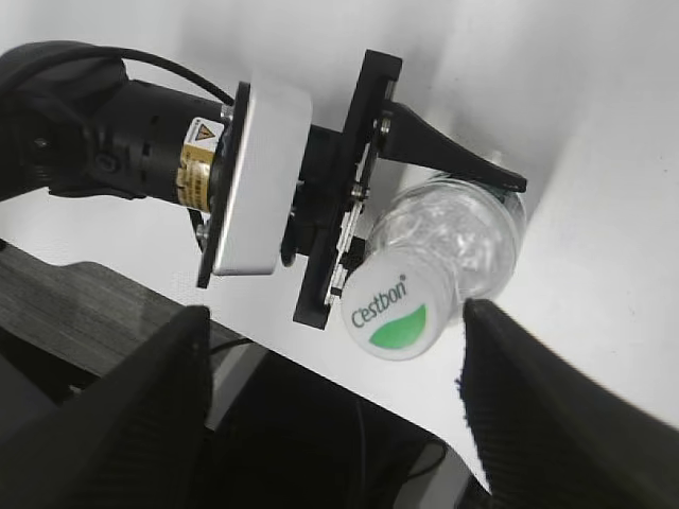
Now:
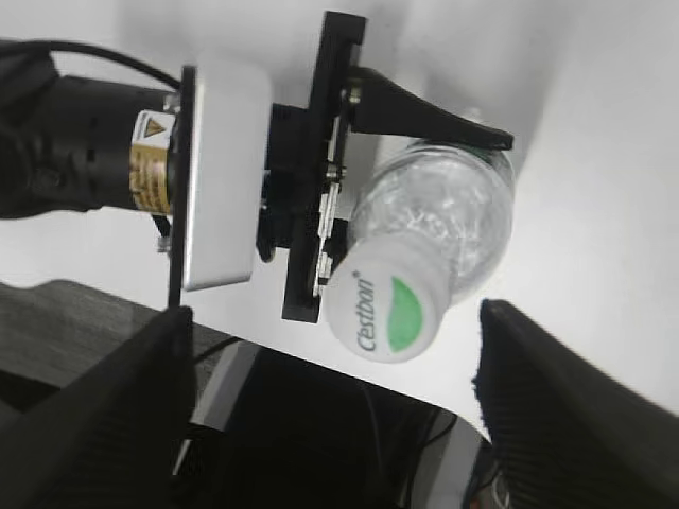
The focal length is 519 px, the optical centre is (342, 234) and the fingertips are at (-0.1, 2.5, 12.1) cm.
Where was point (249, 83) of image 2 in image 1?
[295, 103]
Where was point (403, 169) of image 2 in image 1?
[422, 195]
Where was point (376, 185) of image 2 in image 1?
[396, 207]
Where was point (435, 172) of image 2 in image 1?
[451, 201]
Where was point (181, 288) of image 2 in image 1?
[211, 273]
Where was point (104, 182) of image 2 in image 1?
[154, 175]
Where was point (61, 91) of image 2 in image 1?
[128, 91]
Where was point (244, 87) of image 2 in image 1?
[290, 106]
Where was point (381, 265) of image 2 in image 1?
[393, 274]
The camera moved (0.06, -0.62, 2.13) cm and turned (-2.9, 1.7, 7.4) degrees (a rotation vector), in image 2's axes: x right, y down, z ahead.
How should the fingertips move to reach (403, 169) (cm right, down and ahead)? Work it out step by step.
In image 1: (422, 195)
Lens distortion: small
With the camera's turn undone = (422, 195) rotated by (2.9, -1.7, -7.4) degrees = (399, 160)
Parallax in y = 160 − 169 = -9 px, too small to triangulate
Depth by eye ≈ 20.0 cm
Right of the camera = (x − centre x) × depth / focal length = (403 − 342) × 20.0 / 519 = 2.4 cm
Down from the camera = (y − centre y) × depth / focal length = (169 − 234) × 20.0 / 519 = -2.5 cm
From the fingertips = (right, down, depth) − fingertips = (2.4, -2.5, 20.0) − (-0.1, 2.5, 12.1) = (2.5, -5.0, 7.9) cm
Between the fingers? no
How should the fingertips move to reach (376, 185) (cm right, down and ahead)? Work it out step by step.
In image 1: (396, 207)
Lens distortion: small
With the camera's turn undone = (396, 207) rotated by (2.9, -1.7, -7.4) degrees = (375, 175)
Parallax in y = 175 − 185 = -10 px
Pixels from centre = 175 − 234 = -59 px
Depth = (focal length × move down − pixels from centre × move ahead) / parallax = (519 × (-0.62) − (-59) × 2.13) / (-10) = (-321.78 − (-125.67)) / (-10) = -196.11 / (-10) = 19.6 cm
Right of the camera = (x − centre x) × depth / focal length = (376 − 342) × 19.6 / 519 = 1.3 cm
Down from the camera = (y − centre y) × depth / focal length = (185 − 234) × 19.6 / 519 = -1.9 cm
From the fingertips = (right, down, depth) − fingertips = (1.3, -1.9, 19.6) − (-0.1, 2.5, 12.1) = (1.4, -4.4, 7.5) cm
Between the fingers? no
